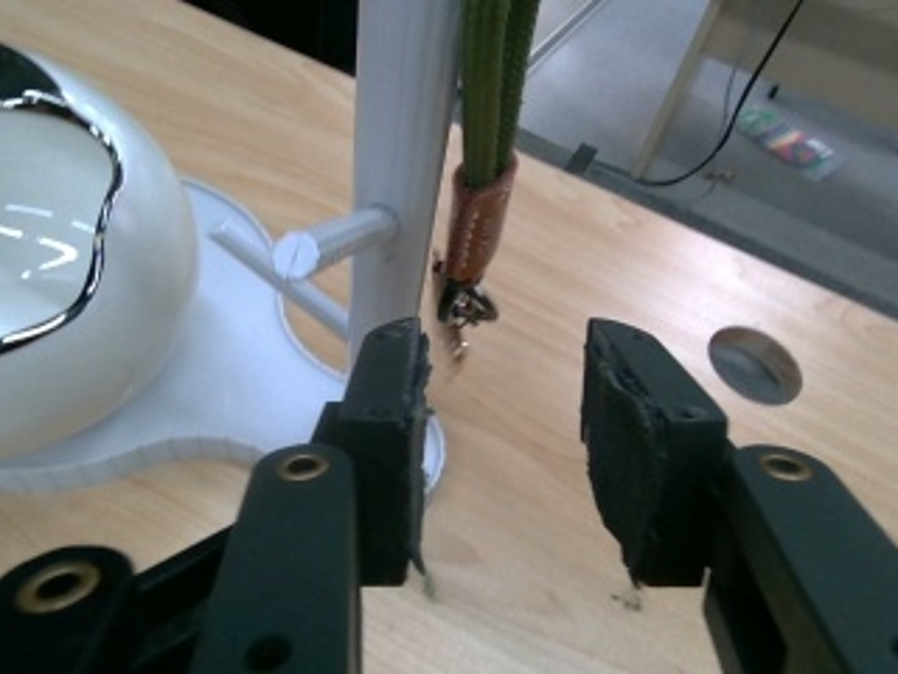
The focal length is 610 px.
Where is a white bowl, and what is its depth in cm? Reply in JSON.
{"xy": [29, 234], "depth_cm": 23.5}
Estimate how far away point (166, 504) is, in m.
0.226
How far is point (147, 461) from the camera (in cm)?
23.1
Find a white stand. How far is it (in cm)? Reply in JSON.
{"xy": [237, 397], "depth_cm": 24.3}
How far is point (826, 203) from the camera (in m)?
1.616
